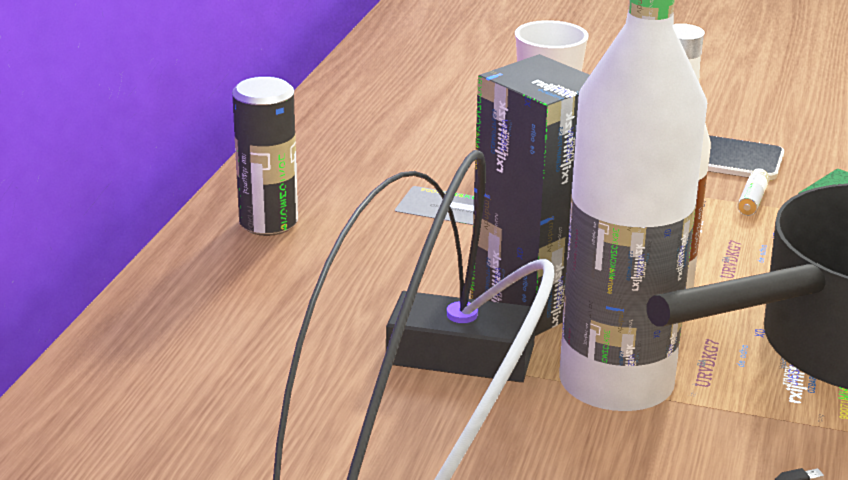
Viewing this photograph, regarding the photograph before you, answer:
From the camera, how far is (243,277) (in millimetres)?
1265

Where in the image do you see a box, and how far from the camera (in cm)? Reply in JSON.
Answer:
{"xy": [526, 178], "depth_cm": 113.3}

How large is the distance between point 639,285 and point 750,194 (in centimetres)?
36.2

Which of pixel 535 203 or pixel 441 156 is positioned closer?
pixel 535 203

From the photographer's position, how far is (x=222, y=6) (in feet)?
5.01

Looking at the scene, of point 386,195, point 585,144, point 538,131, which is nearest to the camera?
point 585,144

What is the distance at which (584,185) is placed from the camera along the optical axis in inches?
40.83

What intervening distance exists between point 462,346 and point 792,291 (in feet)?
0.81

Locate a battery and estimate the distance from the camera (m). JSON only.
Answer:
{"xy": [753, 192], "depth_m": 1.376}

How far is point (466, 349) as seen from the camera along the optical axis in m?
1.13

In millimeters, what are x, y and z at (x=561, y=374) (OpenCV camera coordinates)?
(104, 102, 1131)

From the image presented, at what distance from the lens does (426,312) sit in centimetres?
114.8

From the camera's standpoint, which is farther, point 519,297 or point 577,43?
point 577,43

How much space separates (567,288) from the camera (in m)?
1.09

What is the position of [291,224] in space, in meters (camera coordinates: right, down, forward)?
(-0.118, -0.014, 1.332)

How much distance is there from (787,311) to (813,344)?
33mm

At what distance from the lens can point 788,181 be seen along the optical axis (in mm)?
1438

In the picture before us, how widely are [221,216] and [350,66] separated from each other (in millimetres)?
373

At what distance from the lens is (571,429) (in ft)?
3.55
